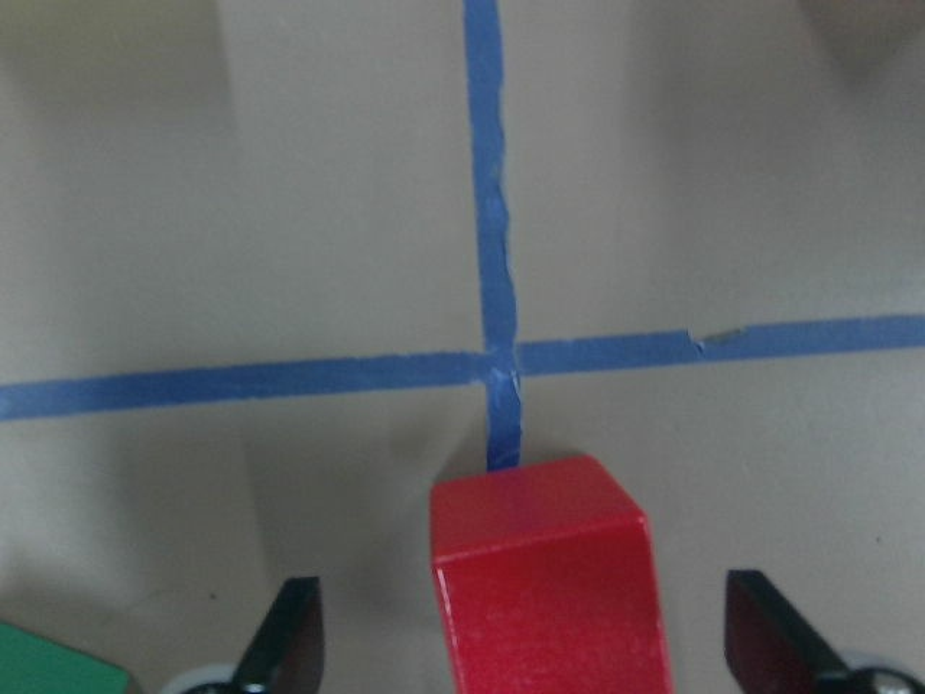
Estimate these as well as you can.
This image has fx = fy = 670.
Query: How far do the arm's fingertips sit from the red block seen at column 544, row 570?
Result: Something like 0.8 cm.
